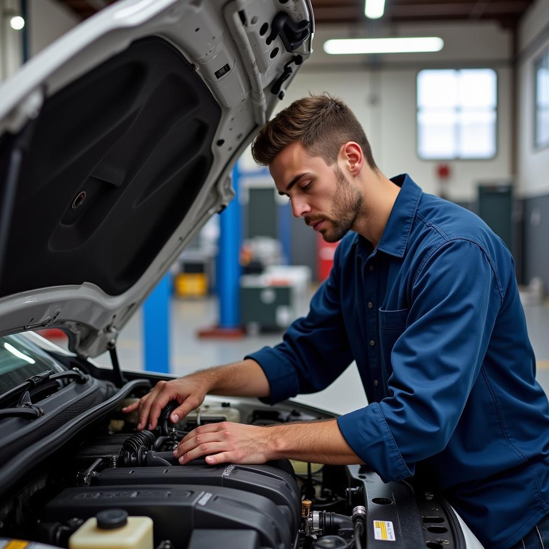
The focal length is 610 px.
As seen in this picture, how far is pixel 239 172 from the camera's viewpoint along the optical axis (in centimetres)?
686

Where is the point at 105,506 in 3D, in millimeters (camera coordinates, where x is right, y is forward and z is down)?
(-290, 1054, 400)

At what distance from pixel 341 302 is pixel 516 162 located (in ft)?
37.1

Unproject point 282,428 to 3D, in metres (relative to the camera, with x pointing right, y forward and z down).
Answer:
(0.02, 1.27, 0.32)

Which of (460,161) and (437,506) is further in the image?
(460,161)

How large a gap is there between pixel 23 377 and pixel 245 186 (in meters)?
11.4

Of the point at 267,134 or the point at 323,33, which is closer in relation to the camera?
the point at 267,134

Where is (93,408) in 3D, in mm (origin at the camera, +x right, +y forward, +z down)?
(-401, 1357, 298)

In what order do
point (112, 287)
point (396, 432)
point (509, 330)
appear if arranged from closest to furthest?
point (396, 432) → point (509, 330) → point (112, 287)

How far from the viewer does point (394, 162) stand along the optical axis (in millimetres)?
12195

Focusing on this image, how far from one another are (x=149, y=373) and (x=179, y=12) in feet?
3.99

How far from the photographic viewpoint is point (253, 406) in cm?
183

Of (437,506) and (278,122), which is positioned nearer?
(437,506)

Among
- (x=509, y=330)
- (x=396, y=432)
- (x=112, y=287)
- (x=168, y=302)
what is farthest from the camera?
(x=168, y=302)

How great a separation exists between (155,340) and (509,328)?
3341mm

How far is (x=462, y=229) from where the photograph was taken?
4.34 feet

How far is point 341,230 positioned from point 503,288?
42cm

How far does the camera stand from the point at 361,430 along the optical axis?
3.87ft

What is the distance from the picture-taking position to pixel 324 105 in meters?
1.55

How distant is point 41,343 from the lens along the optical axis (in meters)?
1.86

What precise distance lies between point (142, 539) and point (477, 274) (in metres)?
0.80

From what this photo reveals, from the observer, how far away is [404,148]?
39.9 feet

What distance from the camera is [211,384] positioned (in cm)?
168
